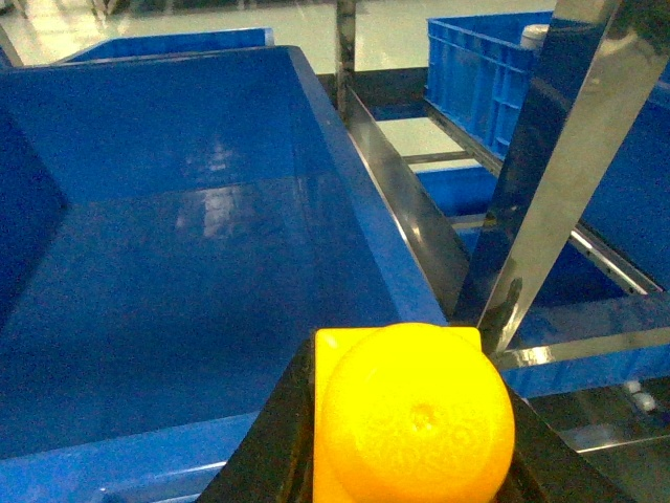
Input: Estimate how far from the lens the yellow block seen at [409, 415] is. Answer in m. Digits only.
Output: 0.061
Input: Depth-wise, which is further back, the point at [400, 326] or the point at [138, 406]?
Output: point at [138, 406]
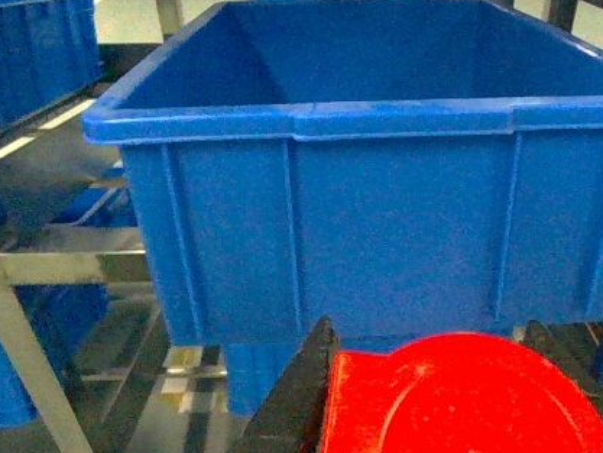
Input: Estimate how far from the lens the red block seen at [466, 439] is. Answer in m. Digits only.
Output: 0.061
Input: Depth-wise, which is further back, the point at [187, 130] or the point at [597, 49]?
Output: point at [597, 49]
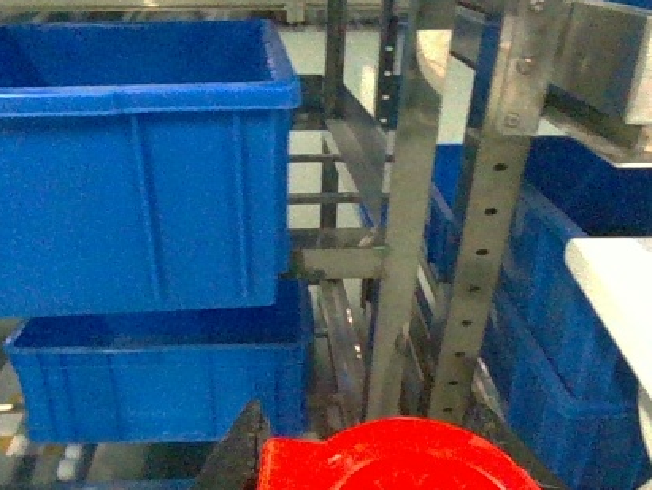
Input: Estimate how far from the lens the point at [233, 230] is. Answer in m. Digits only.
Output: 0.446
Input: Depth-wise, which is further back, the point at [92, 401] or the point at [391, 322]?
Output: point at [92, 401]
